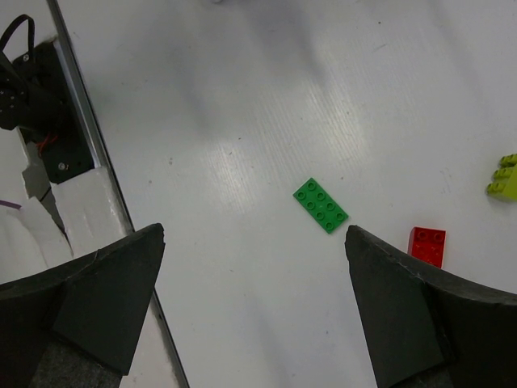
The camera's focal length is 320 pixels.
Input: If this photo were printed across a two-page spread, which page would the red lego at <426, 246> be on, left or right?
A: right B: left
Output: A: right
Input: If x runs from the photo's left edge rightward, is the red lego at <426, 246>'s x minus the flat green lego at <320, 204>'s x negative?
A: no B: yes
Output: A: no
